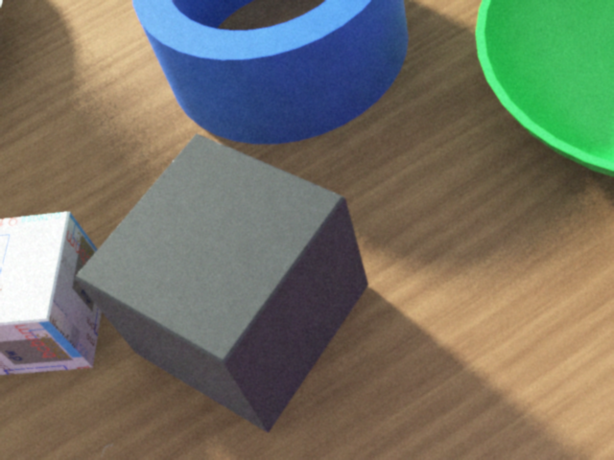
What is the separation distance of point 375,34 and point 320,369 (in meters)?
0.13

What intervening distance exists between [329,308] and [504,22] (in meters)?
0.13

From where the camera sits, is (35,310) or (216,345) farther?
(35,310)

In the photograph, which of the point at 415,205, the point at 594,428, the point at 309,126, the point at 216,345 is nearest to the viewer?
the point at 216,345

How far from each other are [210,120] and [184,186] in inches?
3.18

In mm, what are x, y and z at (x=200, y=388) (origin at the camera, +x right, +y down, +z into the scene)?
(-35, 52, 283)

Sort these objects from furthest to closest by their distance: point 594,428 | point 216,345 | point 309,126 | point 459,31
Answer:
point 459,31, point 309,126, point 594,428, point 216,345

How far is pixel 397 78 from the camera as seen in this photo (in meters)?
0.35

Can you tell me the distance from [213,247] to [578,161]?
12.0 centimetres

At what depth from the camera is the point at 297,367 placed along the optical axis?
27.6cm

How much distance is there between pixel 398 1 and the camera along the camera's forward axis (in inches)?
13.13

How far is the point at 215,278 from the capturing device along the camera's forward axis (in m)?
0.25

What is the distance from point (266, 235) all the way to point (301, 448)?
0.233ft

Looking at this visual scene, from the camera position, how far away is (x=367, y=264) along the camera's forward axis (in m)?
0.31

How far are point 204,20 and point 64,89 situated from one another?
7.0cm

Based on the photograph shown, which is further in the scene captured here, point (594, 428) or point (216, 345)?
point (594, 428)

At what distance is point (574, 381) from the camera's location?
0.878 ft

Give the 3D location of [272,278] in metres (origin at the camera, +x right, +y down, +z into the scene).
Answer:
(-0.010, 0.014, 0.245)

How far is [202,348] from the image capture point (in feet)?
0.78

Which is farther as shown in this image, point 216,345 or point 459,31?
point 459,31

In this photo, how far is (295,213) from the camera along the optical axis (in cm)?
25.6

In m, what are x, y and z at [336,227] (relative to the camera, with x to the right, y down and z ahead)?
(0.009, -0.001, 0.260)

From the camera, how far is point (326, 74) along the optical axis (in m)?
0.32
